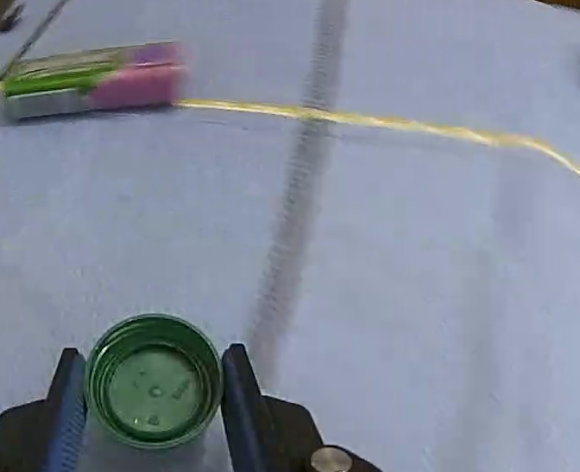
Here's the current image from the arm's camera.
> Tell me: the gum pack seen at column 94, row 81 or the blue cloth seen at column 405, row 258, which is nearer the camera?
blue cloth
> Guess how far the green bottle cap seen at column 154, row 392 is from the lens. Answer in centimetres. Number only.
11.7
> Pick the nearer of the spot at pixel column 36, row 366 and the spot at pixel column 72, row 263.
spot at pixel column 36, row 366
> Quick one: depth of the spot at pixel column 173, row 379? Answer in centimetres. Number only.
11.9
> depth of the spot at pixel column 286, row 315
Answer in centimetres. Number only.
15.6
